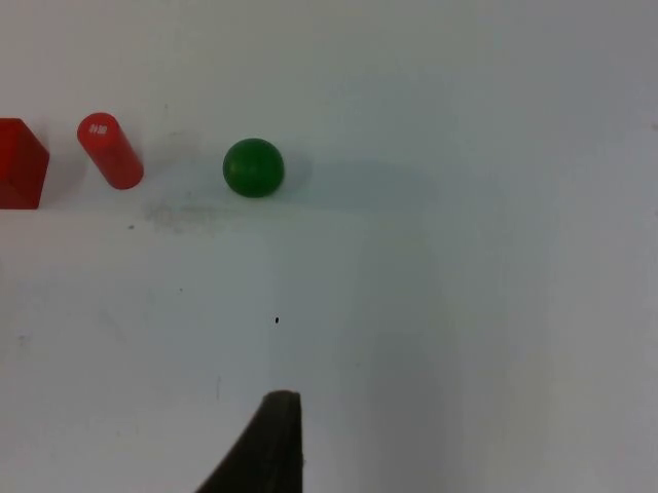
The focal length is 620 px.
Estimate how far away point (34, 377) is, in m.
0.424
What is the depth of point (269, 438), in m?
0.093
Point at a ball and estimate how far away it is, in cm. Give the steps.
Pixel: (252, 167)
Endpoints: (222, 167), (284, 167)
Span in the image = 284 - 222 = 62 px
Actual span: about 4.4 cm
Distance from the camera = focal length * actual span / span in the image = 620 * 4.4 / 62 = 44.0 cm
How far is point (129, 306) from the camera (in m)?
0.443
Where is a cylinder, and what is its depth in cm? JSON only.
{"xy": [111, 153], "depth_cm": 43.6}
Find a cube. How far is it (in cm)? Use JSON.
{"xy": [17, 163], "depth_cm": 44.1}
